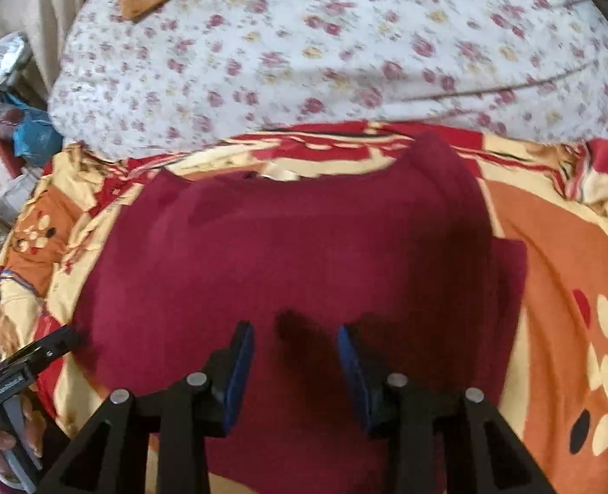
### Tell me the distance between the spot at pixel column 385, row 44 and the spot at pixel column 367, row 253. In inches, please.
approximately 11.0 inches

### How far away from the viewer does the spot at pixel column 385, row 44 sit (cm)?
approximately 24.3 centimetres

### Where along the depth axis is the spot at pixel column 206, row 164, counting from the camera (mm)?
approximately 369 millimetres

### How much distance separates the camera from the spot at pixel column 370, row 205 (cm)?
approximately 16.4 centimetres

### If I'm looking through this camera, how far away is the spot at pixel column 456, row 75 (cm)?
approximately 22.4 centimetres

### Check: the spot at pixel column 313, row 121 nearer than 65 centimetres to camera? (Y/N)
Y

